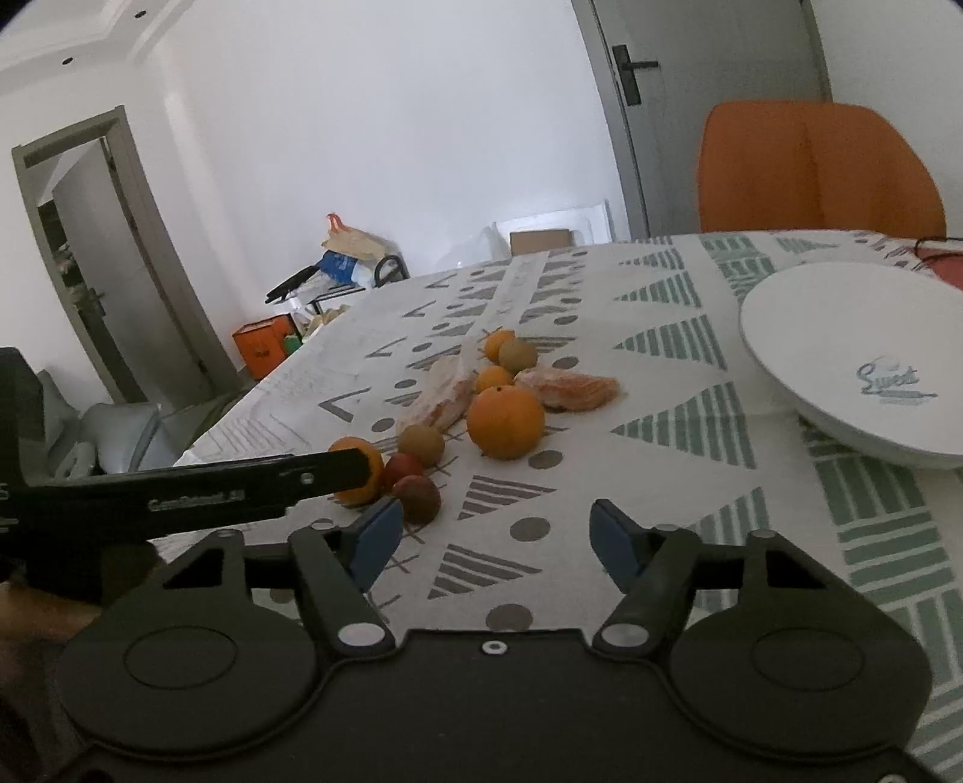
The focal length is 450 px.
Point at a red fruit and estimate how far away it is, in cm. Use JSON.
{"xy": [402, 466], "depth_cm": 23.7}
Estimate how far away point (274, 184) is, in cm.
187.5
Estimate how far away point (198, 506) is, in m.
0.122
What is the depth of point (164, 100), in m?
1.645
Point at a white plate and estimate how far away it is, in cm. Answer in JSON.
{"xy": [864, 344], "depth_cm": 22.0}
